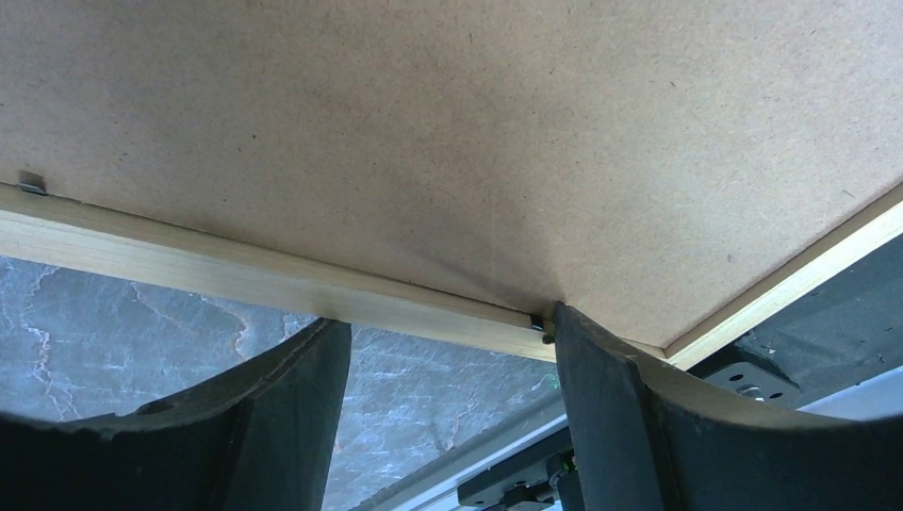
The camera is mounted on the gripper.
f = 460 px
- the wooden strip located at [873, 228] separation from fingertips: 4.9 inches.
